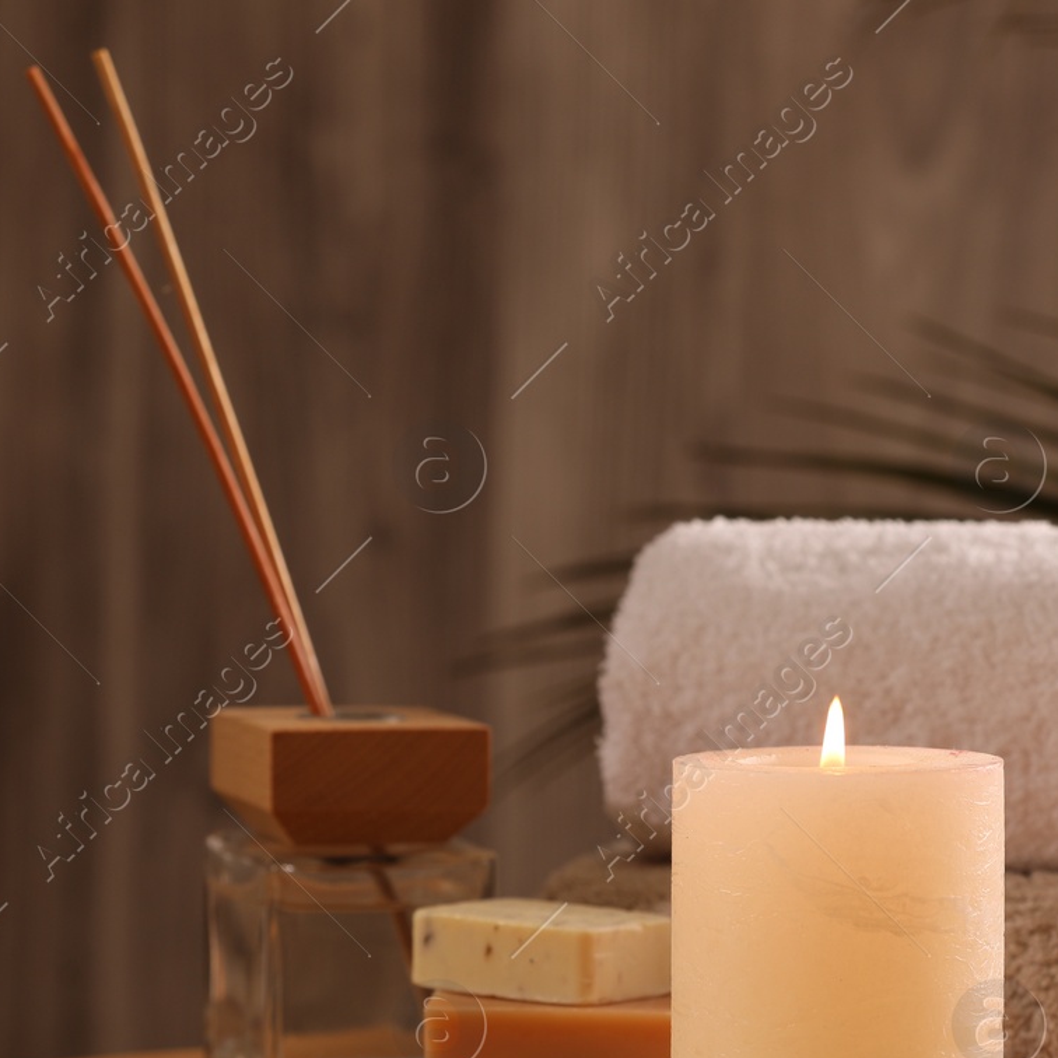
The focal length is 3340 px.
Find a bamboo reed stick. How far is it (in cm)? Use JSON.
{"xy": [199, 335], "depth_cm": 78.6}
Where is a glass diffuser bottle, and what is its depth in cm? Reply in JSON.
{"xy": [328, 896], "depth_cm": 79.5}
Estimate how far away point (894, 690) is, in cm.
79.8
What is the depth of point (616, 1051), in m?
0.728
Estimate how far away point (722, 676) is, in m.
0.811
